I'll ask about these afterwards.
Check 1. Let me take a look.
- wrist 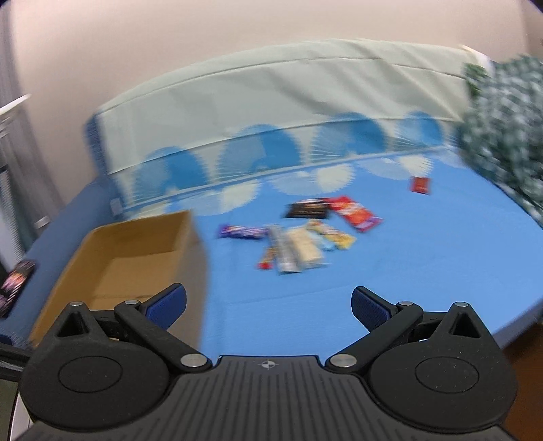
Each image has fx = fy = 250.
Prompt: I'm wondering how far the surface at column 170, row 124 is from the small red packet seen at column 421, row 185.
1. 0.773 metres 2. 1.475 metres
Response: 1.

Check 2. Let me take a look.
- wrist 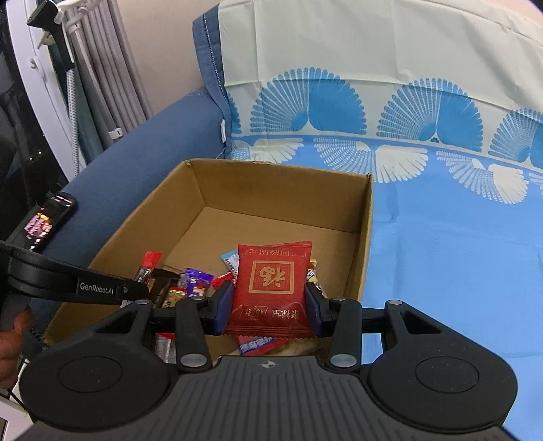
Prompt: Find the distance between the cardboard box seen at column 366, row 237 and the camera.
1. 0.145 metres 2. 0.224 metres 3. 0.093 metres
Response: 2.

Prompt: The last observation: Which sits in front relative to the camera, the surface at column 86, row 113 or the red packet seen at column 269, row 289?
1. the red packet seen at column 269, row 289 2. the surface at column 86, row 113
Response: 1.

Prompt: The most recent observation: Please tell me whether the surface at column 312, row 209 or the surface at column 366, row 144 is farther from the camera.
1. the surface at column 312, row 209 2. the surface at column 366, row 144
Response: 2.

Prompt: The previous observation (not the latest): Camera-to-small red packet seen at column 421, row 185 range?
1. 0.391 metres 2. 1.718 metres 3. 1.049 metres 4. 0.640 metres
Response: 4.

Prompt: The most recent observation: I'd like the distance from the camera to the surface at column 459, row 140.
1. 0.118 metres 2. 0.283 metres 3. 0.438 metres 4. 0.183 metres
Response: 3.

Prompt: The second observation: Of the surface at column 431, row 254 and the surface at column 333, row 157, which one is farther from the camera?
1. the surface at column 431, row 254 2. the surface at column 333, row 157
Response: 2.

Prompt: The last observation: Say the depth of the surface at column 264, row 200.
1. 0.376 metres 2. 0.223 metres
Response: 1.

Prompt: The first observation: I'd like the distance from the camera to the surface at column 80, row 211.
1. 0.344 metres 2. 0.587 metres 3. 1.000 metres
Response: 2.

